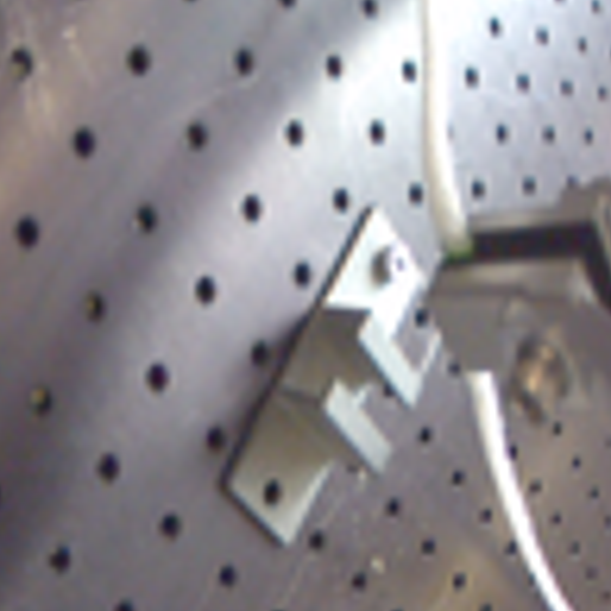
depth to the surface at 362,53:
226 millimetres
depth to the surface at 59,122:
171 millimetres
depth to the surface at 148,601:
192 millimetres
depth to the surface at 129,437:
187 millimetres
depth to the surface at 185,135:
192 millimetres
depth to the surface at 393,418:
242 millimetres
